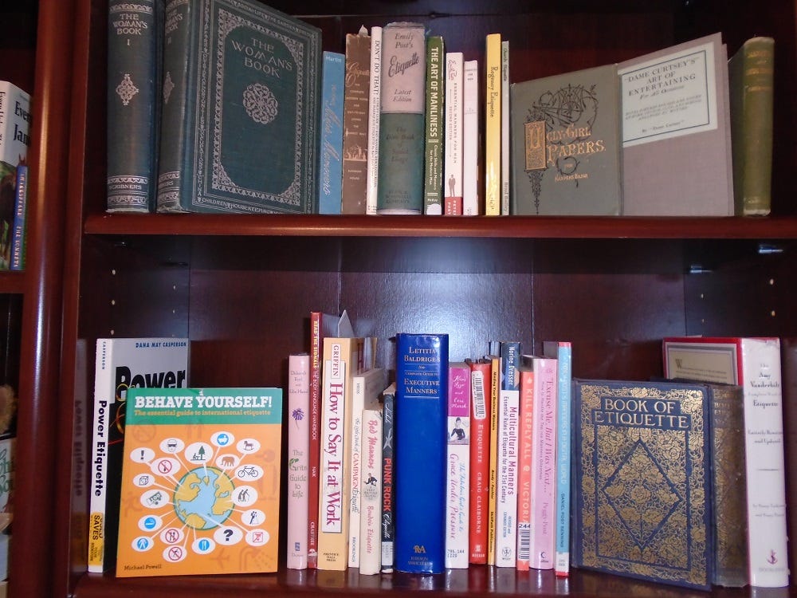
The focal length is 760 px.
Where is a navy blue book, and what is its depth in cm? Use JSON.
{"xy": [421, 453], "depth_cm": 75.5}
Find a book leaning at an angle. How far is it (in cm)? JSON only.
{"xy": [759, 434], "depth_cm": 73.5}
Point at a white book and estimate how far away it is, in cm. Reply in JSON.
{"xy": [110, 424], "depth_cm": 74.5}
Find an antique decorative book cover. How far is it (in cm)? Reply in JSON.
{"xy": [642, 481], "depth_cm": 74.3}
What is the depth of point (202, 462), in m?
0.756
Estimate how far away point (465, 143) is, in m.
0.802
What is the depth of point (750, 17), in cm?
79.7
